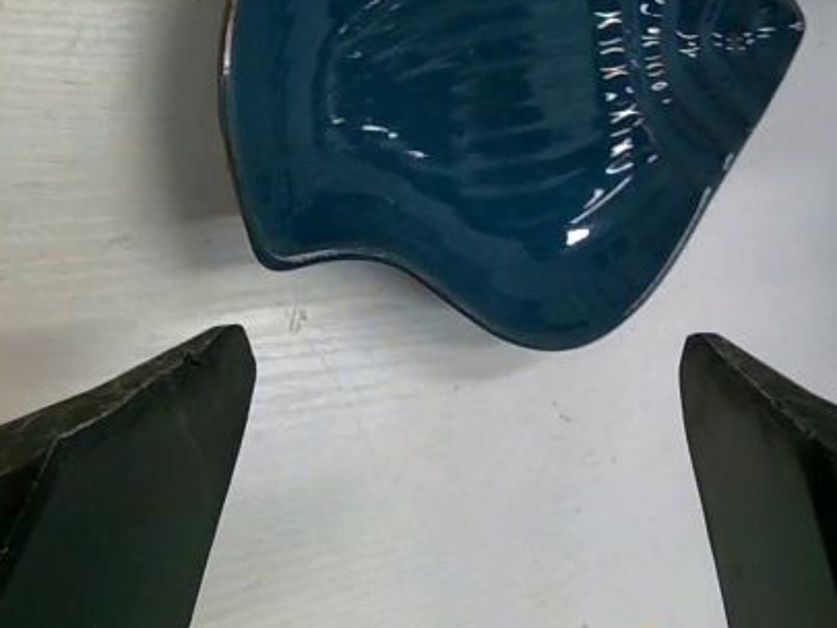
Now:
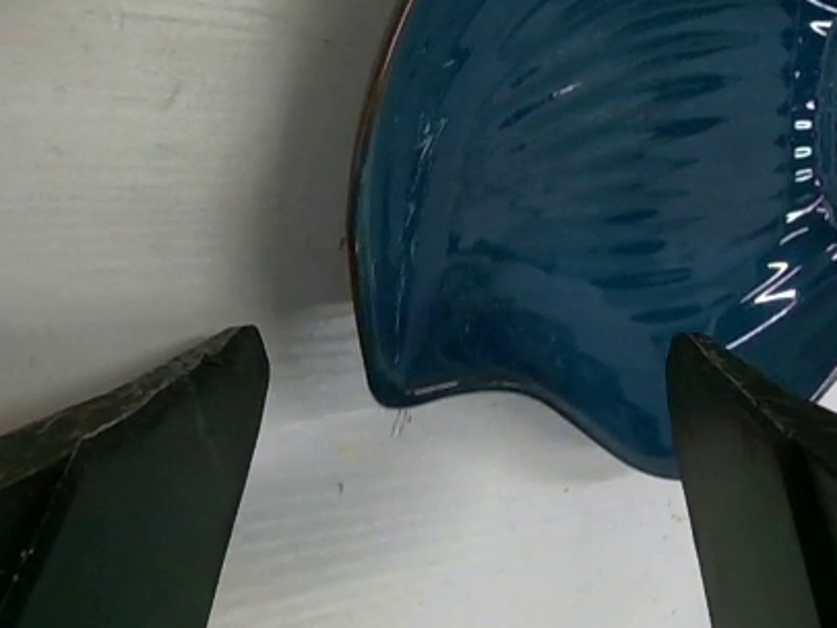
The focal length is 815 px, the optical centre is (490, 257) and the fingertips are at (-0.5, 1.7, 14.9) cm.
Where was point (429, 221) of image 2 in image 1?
[292, 129]
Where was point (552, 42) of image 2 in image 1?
out of view
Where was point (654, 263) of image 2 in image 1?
[498, 163]
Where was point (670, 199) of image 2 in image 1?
[505, 110]
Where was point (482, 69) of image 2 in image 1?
[320, 11]
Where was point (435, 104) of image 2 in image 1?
[283, 37]
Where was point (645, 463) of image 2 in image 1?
[517, 337]
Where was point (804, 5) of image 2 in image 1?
out of view
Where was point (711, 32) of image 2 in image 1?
out of view
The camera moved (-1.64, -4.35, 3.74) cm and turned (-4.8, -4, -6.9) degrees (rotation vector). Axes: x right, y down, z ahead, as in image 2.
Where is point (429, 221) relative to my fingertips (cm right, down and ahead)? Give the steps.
In image 1: (292, 129)
Lens distortion: small
With the camera's turn undone = (292, 129) rotated by (4.8, 4, 6.9) degrees = (369, 41)
Disparity in y = 41 - 221 = -180 px
Pixels from centre = 41 - 257 = -216 px
Depth = (focal length * move down - pixels from centre * move ahead) / disparity = (815 * (-4.35) - (-216) * 3.74) / (-180) = (-3545.25 - (-807.84)) / (-180) = -2737.41 / (-180) = 15.2 cm
Right of the camera = (x - centre x) * depth / focal length = (429 - 490) * 15.2 / 815 = -1.1 cm
Down from the camera = (y - centre y) * depth / focal length = (221 - 257) * 15.2 / 815 = -0.7 cm
From the fingertips = (right, down, depth) - fingertips = (-1.1, -0.7, 15.2) - (-0.5, 1.7, 14.9) = (-0.6, -2.4, 0.3) cm
Between the fingers? no
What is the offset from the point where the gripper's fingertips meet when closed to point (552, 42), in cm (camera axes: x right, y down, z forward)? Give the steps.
In image 1: out of view, so can't triangulate
Estimated depth ~ 16.0 cm
Right of the camera = (x - centre x) * depth / focal length = (552 - 490) * 16.0 / 815 = 1.2 cm
Down from the camera = (y - centre y) * depth / focal length = (42 - 257) * 16.0 / 815 = -4.2 cm
From the fingertips = (right, down, depth) - fingertips = (1.2, -4.2, 16.0) - (-0.5, 1.7, 14.9) = (1.7, -5.9, 1.1) cm
Between the fingers? no
